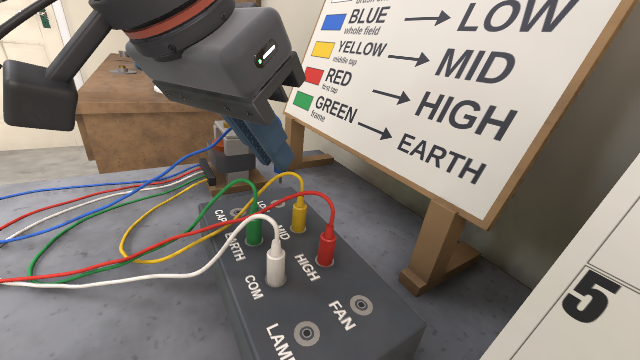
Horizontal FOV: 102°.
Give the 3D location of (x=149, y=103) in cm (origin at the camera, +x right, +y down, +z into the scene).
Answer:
(-47.9, -21.5, 73.6)

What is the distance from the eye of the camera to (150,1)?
0.385 feet

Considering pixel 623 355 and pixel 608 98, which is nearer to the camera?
pixel 623 355

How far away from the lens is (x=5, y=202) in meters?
0.312

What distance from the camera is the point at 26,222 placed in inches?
11.27

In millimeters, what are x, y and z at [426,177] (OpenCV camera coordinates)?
(99, -2, 243)

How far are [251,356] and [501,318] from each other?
8.90 inches

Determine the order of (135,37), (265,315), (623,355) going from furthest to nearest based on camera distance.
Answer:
1. (265,315)
2. (135,37)
3. (623,355)

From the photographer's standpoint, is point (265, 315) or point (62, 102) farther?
point (265, 315)

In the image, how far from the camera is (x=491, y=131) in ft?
0.683

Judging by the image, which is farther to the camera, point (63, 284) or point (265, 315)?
point (63, 284)

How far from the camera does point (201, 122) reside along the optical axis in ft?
2.752

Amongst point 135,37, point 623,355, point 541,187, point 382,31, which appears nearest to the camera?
point 623,355

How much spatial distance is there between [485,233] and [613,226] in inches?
8.80

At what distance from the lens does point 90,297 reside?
21.6 cm

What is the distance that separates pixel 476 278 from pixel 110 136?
904mm

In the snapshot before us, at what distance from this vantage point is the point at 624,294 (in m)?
0.113

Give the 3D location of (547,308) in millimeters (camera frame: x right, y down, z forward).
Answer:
(111, 63, 128)

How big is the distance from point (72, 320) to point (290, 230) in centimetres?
17.7

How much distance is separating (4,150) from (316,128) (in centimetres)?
306.9

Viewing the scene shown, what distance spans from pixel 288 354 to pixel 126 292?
0.165 metres

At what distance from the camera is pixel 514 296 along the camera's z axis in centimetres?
26.6

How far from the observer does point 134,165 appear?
0.791 m
